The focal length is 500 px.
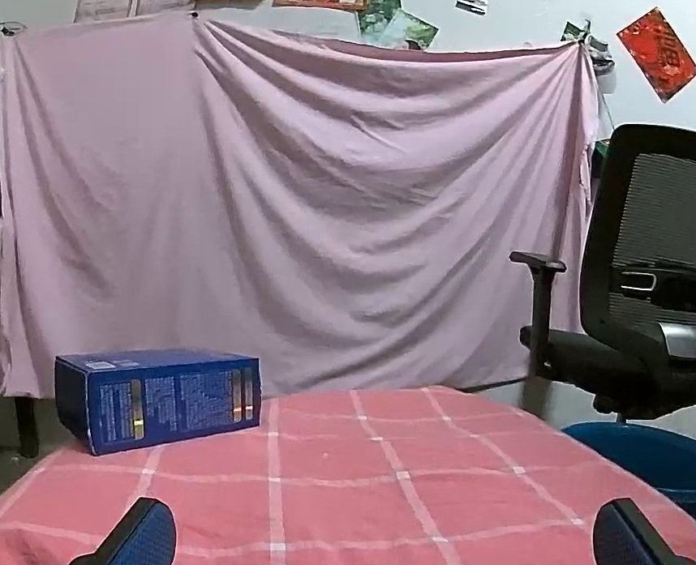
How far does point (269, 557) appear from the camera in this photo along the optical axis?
0.257m

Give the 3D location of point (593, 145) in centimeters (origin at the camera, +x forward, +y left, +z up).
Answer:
(138.7, -75.1, 45.4)

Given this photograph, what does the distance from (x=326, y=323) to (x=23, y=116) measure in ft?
3.660

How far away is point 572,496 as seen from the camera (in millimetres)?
328

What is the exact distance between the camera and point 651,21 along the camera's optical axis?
4.854ft

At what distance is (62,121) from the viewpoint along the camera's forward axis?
1.220m

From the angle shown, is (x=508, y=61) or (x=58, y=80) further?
(x=508, y=61)

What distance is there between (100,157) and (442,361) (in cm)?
116.2

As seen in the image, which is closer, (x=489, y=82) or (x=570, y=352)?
(x=570, y=352)

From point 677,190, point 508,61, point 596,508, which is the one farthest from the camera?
point 508,61

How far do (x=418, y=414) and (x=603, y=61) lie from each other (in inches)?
55.94

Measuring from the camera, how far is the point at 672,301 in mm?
856

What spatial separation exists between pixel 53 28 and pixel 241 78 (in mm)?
655

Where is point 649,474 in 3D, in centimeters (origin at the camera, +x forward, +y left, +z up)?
(60.9, -45.5, -27.6)

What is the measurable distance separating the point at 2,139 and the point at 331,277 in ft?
3.490

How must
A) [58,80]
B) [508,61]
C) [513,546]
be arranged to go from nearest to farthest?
[513,546] → [58,80] → [508,61]

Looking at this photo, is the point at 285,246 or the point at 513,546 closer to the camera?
the point at 513,546

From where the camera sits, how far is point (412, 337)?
4.682ft

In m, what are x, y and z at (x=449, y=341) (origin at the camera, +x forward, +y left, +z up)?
(1.445, -0.301, -0.172)

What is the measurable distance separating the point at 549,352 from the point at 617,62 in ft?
3.882

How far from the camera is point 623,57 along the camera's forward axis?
1.473m

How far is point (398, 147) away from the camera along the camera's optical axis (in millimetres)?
1389

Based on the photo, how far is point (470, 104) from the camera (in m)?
1.404
